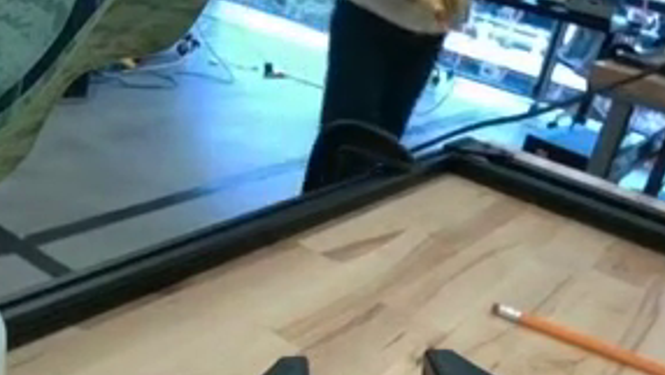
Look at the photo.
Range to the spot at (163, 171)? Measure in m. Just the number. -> 3.025
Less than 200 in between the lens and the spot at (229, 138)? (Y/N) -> Y
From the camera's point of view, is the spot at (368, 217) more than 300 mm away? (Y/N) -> Y
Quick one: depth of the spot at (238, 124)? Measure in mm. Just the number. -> 3812
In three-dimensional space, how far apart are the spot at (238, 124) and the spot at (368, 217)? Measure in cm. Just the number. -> 323.3
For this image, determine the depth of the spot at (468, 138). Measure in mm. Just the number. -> 875
